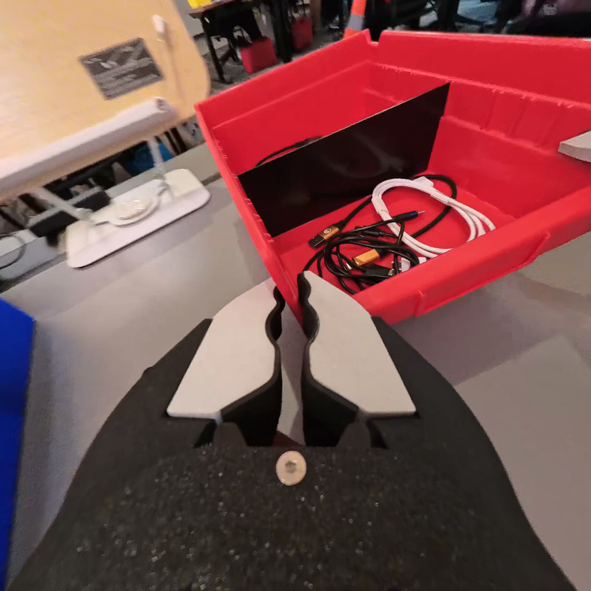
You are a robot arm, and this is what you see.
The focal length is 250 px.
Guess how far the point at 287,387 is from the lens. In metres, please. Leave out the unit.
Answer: 0.199
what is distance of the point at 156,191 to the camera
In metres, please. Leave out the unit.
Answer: 0.432
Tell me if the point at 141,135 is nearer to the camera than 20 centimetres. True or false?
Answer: False
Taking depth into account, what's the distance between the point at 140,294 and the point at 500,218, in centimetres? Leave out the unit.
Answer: 37.3
